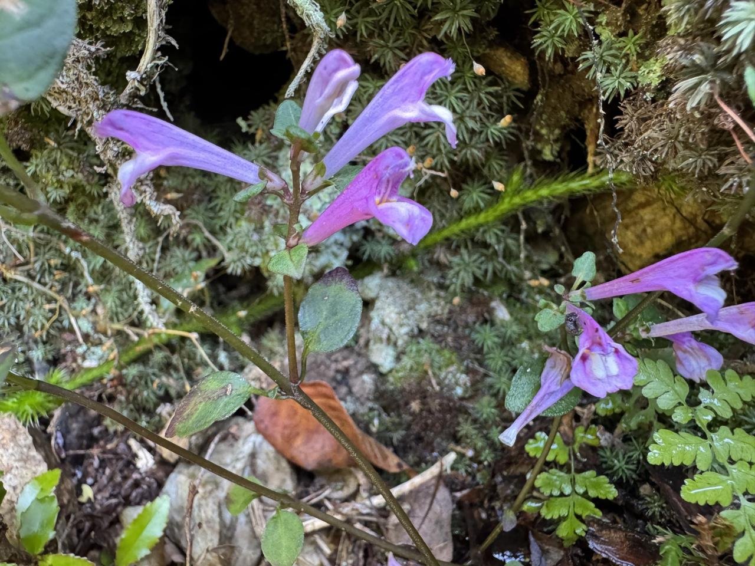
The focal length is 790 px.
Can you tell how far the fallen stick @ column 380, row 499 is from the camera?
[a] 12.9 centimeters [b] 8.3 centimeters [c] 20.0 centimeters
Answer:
a
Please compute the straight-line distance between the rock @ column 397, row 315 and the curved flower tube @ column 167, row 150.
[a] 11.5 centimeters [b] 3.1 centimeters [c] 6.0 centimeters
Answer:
c
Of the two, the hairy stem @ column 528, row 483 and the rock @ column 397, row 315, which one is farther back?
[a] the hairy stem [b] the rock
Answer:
b
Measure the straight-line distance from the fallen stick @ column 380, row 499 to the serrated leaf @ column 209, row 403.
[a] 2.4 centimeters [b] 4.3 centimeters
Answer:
b
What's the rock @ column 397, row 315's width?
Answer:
1.4 centimeters
